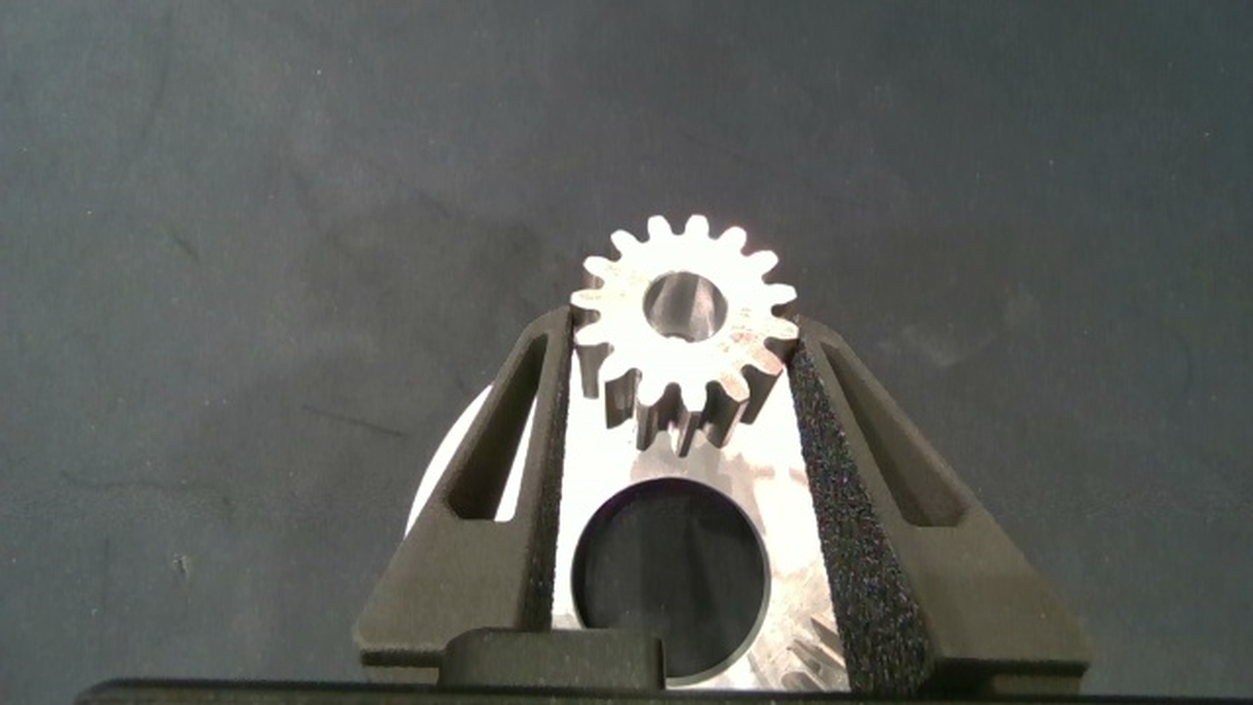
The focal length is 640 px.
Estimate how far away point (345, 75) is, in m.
0.205
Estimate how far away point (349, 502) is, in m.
0.174
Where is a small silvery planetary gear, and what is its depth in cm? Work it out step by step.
Position in the image: (650, 343)
Opposite edges: (576, 341), (795, 328)
Size in the image = sqrt((795 - 576)**2 + (341 - 328)**2) = 219 px
Actual size ~ 3.8 cm
Depth = focal length * actual size / size in the image = 640 * 3.8 / 219 = 11.1 cm
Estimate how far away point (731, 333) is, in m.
0.109
